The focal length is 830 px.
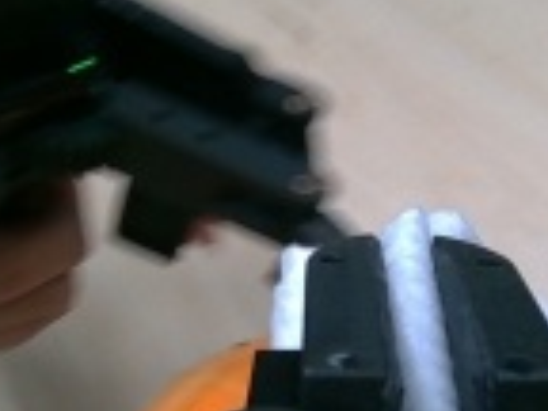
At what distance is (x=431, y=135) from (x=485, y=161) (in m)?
0.028

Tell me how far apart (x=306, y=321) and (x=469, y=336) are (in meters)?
0.017

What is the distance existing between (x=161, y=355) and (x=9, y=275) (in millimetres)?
104

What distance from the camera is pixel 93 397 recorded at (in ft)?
0.885

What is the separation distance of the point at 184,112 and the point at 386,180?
0.584 feet

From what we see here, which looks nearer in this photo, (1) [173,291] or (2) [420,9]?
(1) [173,291]

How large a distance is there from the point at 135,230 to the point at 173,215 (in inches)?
0.49

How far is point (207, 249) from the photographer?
0.317 meters

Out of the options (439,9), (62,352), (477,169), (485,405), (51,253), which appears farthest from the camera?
(439,9)

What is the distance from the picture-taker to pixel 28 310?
199 mm

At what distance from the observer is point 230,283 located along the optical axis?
0.995 feet

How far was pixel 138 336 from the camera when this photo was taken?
11.32 inches

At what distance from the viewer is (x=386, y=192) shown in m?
0.334

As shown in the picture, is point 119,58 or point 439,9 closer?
point 119,58

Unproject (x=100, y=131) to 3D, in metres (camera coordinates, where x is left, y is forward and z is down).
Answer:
(0.034, 0.168, -0.015)

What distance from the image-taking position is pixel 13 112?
0.159 m

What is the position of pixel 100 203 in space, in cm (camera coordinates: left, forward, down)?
(7.0, 34.5, 0.0)

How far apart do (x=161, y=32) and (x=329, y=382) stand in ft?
0.383

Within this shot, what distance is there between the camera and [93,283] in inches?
12.22

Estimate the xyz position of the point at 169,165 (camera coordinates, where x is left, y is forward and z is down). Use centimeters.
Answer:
(2.1, 17.0, -0.8)

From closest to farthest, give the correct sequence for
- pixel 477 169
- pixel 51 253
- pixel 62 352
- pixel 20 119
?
pixel 20 119
pixel 51 253
pixel 62 352
pixel 477 169

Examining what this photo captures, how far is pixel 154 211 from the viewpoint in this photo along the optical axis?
7.46 inches

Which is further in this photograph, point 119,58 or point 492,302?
point 119,58
